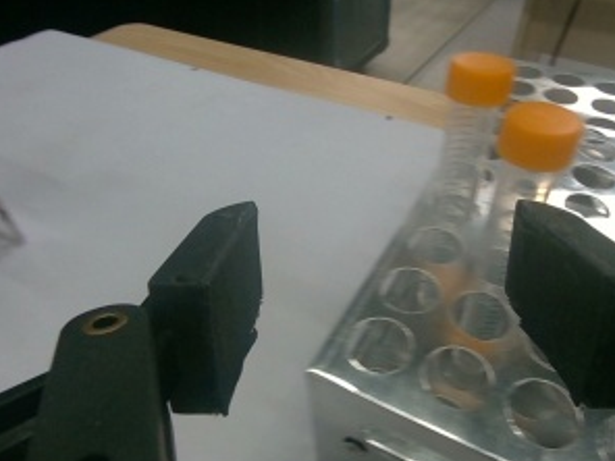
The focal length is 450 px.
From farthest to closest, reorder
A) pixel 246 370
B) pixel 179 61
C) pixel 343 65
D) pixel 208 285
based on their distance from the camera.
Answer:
pixel 343 65
pixel 179 61
pixel 246 370
pixel 208 285

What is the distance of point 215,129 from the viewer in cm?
36.1

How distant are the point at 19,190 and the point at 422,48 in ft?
7.311

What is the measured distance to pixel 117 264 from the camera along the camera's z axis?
26.1cm

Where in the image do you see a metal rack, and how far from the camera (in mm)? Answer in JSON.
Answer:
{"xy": [412, 405], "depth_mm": 116}

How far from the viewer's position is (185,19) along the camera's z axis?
140.0 cm

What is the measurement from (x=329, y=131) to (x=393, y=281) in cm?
22.7

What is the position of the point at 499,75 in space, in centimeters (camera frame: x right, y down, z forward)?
(5.8, -4.7, 13.2)

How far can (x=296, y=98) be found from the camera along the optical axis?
1.294 feet

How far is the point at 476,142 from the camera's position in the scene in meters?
0.147

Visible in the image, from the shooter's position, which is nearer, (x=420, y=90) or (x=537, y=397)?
(x=537, y=397)

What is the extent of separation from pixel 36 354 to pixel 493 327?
0.205 m

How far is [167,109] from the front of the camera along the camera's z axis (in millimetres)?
388

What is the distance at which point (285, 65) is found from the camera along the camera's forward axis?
0.491 meters

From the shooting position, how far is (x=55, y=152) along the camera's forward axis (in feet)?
1.132

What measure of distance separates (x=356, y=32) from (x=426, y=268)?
1.727 metres

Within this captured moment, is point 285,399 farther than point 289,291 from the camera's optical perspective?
No

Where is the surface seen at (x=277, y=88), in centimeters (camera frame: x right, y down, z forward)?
(-2.8, -14.0, 45.3)
